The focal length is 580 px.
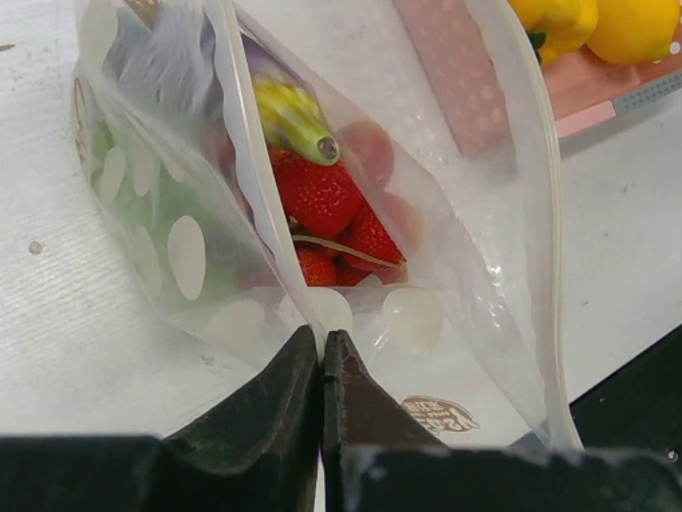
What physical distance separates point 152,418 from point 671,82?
1.236ft

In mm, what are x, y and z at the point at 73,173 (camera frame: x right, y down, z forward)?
(-146, -45, 317)

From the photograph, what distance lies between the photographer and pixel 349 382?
10.2 cm

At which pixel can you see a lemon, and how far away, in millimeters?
(630, 4), 400 millimeters

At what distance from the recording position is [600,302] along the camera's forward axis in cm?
43.1

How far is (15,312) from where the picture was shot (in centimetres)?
29.8

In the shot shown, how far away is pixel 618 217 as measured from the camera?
44.9 centimetres

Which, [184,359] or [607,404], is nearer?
[184,359]

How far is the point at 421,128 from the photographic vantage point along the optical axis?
1.306ft

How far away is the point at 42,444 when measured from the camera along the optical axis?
0.033 m

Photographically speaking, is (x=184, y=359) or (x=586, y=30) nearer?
(x=184, y=359)

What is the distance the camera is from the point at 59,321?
11.99 inches

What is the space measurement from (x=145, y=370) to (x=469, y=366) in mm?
206

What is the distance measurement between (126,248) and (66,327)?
2.04 inches

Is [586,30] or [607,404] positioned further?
[607,404]

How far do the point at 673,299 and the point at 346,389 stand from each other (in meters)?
0.447

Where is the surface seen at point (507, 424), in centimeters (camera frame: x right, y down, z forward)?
(11.3, 11.4, 38.9)

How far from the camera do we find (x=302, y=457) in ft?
0.311
